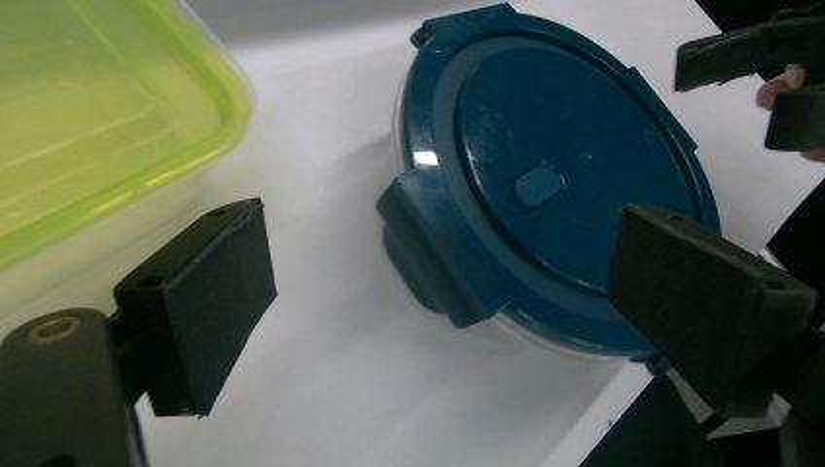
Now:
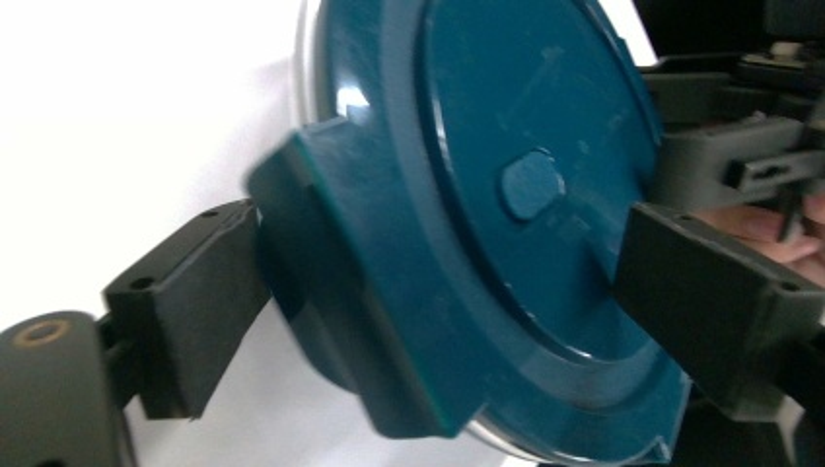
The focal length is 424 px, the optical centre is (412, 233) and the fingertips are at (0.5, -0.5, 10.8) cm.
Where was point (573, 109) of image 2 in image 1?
[580, 133]
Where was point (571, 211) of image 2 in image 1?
[575, 198]
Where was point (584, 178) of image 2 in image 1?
[588, 176]
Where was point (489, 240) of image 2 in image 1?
[509, 220]
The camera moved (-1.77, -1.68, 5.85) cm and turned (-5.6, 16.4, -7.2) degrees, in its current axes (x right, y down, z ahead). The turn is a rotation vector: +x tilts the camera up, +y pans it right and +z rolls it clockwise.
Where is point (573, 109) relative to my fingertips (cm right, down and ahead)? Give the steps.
Same point in image 1: (580, 133)
Lens distortion: small
Without the rotation = (580, 133) rotated by (5.6, -16.4, 7.2) degrees = (466, 111)
Shift in x = 466 - 573 = -107 px
Pixels from centre = 466 - 412 = 54 px
Depth = (focal length * move right - pixels from centre * move ahead) / shift = (424 * (-1.77) - 54 * 5.85) / (-107) = (-750.48 - 315.9) / (-107) = -1066.38 / (-107) = 10.0 cm
Right of the camera = (x - centre x) * depth / focal length = (573 - 412) * 10.0 / 424 = 3.8 cm
Down from the camera = (y - centre y) * depth / focal length = (109 - 233) * 10.0 / 424 = -2.9 cm
Offset = (right, down, depth) - fingertips = (3.8, -2.9, 10.0) - (0.5, -0.5, 10.8) = (3.3, -2.4, -0.8) cm
Would the fingertips close on that exact spot? no
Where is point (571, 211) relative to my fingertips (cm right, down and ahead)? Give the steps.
Same point in image 1: (575, 198)
Lens distortion: small
Without the rotation = (575, 198) rotated by (5.6, -16.4, 7.2) degrees = (453, 172)
Shift in x = 453 - 571 = -118 px
Pixels from centre = 453 - 412 = 41 px
Depth = (focal length * move right - pixels from centre * move ahead) / shift = (424 * (-1.77) - 41 * 5.85) / (-118) = (-750.48 - 239.85) / (-118) = -990.33 / (-118) = 8.4 cm
Right of the camera = (x - centre x) * depth / focal length = (571 - 412) * 8.4 / 424 = 3.2 cm
Down from the camera = (y - centre y) * depth / focal length = (211 - 233) * 8.4 / 424 = -0.4 cm
Offset = (right, down, depth) - fingertips = (3.2, -0.4, 8.4) - (0.5, -0.5, 10.8) = (2.7, 0.1, -2.4) cm
Would the fingertips close on that exact spot? maybe
